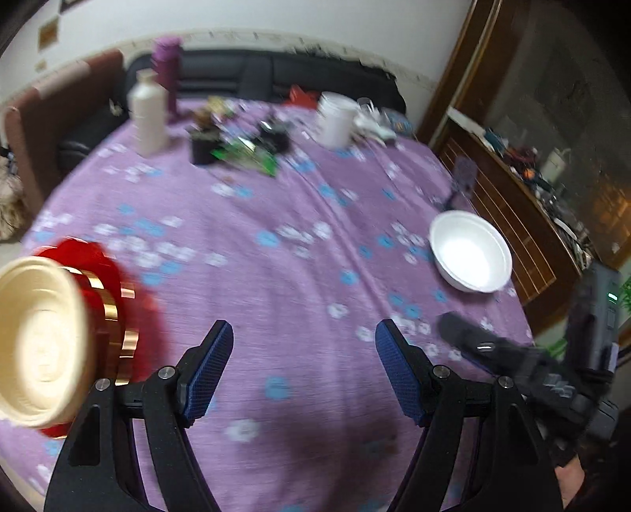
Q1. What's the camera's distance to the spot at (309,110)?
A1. ~60.4 centimeters

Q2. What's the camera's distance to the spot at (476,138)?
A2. ~89.9 centimeters

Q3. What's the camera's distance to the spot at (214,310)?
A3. ~23.0 centimeters

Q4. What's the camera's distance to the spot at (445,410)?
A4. ~5.4 centimeters

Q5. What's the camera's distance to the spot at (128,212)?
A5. ~27.0 centimeters

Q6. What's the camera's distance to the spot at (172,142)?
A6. ~39.5 centimeters

